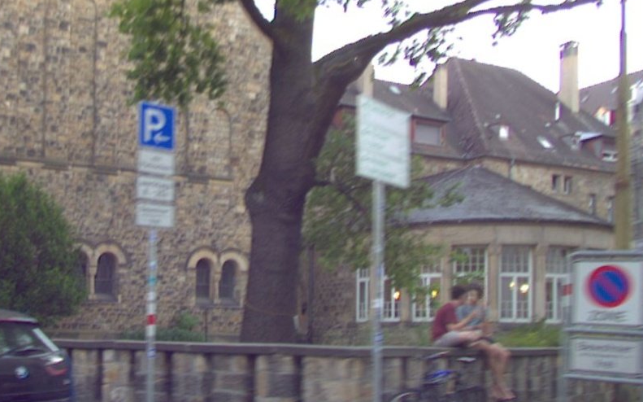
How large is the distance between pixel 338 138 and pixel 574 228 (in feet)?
60.3

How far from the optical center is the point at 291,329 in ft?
46.6

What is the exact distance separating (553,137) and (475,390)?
3561 cm

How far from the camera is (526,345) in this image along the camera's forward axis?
547 inches

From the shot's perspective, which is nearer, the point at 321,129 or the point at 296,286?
the point at 321,129

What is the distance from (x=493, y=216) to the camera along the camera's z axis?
2878 cm

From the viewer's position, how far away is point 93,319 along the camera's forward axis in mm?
25925

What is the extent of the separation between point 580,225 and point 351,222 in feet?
53.3

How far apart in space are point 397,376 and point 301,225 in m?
5.84

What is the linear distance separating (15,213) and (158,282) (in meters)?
6.32

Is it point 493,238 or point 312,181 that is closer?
point 312,181

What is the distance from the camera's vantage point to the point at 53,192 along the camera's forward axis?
84.5ft

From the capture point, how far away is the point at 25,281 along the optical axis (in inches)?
871

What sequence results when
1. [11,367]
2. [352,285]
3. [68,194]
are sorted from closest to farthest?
[11,367] → [68,194] → [352,285]

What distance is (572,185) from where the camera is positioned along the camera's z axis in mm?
41621

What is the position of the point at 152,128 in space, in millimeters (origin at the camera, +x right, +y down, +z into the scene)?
(-1576, -677, 7575)

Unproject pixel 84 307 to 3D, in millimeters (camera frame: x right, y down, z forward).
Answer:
(-7794, 3336, 25833)

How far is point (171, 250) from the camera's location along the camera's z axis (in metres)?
28.0

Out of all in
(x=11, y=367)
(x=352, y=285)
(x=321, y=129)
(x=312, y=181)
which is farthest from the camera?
(x=352, y=285)

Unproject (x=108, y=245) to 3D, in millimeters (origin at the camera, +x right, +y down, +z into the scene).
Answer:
(-7104, 1358, 26556)

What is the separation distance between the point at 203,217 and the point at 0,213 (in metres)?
8.42

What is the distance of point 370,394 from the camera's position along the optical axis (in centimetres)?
839

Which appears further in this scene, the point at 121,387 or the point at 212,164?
the point at 212,164
